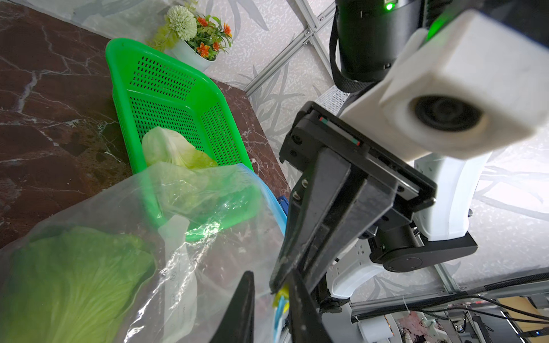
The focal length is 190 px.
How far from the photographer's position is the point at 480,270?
0.62 metres

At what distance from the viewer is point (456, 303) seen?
0.62 metres

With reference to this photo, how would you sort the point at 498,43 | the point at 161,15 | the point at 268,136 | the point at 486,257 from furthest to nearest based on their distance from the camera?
1. the point at 268,136
2. the point at 486,257
3. the point at 161,15
4. the point at 498,43

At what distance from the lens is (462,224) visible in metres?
0.27

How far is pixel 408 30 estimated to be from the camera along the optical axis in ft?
0.42

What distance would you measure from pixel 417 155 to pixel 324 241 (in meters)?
0.07

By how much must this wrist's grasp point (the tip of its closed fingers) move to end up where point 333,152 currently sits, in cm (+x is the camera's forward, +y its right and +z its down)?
(2.2, 3.7, -6.1)

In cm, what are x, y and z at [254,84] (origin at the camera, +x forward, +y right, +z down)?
(91.5, -8.8, -38.3)

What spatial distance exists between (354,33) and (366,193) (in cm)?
10.7

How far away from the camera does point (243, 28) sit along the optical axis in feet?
2.11

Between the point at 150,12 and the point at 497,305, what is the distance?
4.047 ft

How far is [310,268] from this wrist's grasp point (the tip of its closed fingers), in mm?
22

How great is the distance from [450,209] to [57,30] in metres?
0.72

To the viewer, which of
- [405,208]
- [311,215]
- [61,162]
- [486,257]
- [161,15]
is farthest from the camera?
[486,257]

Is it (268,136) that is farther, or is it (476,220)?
(268,136)

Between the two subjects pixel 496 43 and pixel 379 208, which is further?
pixel 379 208

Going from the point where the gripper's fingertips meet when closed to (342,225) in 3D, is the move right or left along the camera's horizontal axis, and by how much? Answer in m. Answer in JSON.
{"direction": "right", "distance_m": 0.039}

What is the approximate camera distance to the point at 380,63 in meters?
0.14

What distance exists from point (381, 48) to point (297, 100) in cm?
75.3

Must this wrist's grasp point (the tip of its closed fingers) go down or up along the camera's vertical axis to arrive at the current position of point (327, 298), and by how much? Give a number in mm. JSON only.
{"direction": "down", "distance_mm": 255}

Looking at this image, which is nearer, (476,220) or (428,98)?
(428,98)

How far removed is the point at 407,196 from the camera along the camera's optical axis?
0.421ft

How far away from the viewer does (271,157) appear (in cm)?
84.0

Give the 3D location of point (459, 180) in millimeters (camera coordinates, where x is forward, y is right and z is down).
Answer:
(224, 218, 11)

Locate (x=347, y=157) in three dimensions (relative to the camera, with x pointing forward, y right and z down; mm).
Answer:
(117, 45, -7)

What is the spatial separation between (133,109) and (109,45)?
0.12 meters

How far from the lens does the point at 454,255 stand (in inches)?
11.48
